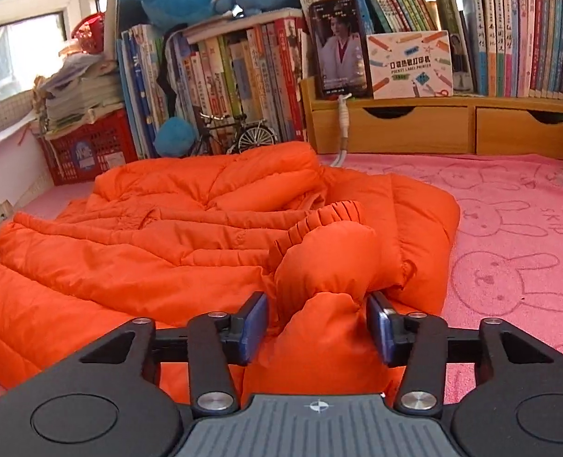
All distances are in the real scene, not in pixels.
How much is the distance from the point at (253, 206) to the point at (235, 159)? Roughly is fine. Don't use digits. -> Nine centimetres.
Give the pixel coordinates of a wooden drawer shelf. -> (463, 126)
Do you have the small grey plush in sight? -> No.
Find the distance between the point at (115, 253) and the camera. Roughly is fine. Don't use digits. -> Nineteen centimetres.
